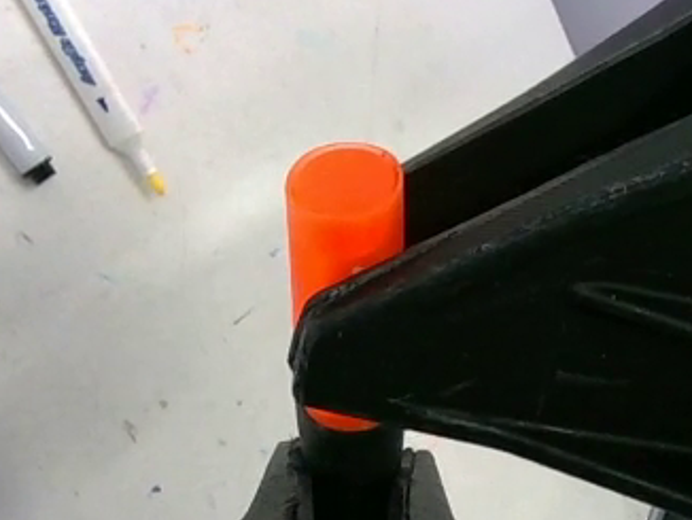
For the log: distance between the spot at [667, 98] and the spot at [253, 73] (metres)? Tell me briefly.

Straight line: 0.249 m.

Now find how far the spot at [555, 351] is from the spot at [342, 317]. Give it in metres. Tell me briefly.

0.026 m or so.

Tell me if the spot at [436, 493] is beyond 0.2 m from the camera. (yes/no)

no

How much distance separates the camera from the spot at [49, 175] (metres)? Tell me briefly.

About 0.259 m from the camera.

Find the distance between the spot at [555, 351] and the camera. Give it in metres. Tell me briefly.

About 0.095 m from the camera.

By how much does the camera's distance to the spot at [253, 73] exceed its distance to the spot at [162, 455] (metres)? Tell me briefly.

The gap is 0.078 m.

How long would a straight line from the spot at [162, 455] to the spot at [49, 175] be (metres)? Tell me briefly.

About 0.093 m apart.

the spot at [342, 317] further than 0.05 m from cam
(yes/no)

yes

